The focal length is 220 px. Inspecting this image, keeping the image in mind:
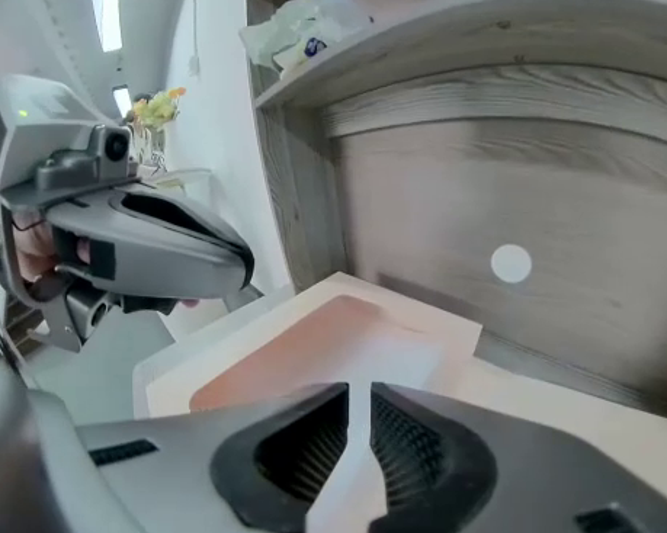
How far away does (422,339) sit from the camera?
268 millimetres

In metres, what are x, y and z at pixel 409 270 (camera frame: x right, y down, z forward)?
(0.125, 0.007, 0.350)

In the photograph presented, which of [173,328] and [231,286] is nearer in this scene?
[231,286]

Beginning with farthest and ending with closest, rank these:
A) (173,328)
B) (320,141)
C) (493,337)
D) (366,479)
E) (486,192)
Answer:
(173,328) > (320,141) > (493,337) > (486,192) > (366,479)

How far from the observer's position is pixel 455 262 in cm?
27.7

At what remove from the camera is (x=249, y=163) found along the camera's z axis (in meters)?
0.716

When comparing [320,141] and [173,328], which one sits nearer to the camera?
[320,141]

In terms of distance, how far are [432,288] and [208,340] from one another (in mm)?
400

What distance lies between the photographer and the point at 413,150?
261mm

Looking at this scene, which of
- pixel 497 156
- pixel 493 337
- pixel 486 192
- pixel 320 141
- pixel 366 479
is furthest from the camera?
pixel 320 141

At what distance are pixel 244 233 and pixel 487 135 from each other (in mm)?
1052

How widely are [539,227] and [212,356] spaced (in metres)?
0.394

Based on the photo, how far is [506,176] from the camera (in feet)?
0.608

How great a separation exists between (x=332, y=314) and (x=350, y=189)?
22.5 cm

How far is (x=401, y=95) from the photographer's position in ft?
0.742

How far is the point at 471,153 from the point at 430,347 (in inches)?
9.70

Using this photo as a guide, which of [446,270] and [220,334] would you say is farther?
[220,334]

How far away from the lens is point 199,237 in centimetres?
10.5

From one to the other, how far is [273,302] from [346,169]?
11.36 inches

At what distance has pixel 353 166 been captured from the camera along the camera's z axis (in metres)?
0.356

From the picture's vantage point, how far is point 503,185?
7.52 inches

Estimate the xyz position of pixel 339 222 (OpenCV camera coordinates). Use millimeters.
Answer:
(11, -88, 437)

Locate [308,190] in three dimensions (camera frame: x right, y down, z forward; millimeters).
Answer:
(-45, -133, 381)
